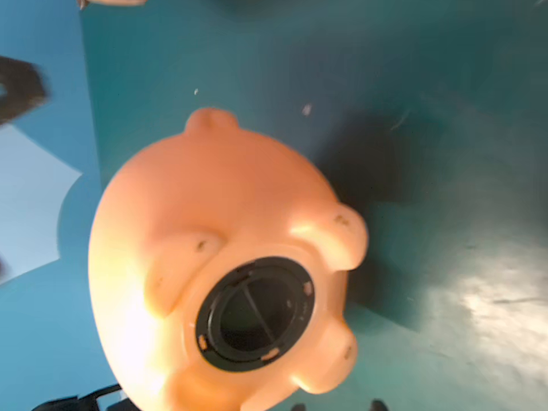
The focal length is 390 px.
farther one between the spot at pixel (x=298, y=261) and the spot at pixel (x=77, y=75) ... The spot at pixel (x=77, y=75).
the spot at pixel (x=192, y=163) depth estimate ... 13.3cm.
the spot at pixel (x=403, y=73) to the spot at pixel (x=298, y=261) straight line ... 7.7cm.
nearer to lens (the spot at pixel (x=460, y=67) / the spot at pixel (x=277, y=71)) ... The spot at pixel (x=460, y=67).
the spot at pixel (x=403, y=73) distance from lens ... 14.3cm.
the spot at pixel (x=192, y=163) / the spot at pixel (x=460, y=67) distance ... 9.4cm.
the spot at pixel (x=441, y=156) range from camera ... 13.3cm.
the spot at pixel (x=77, y=75) to the spot at pixel (x=277, y=71) dist ... 47.9cm.
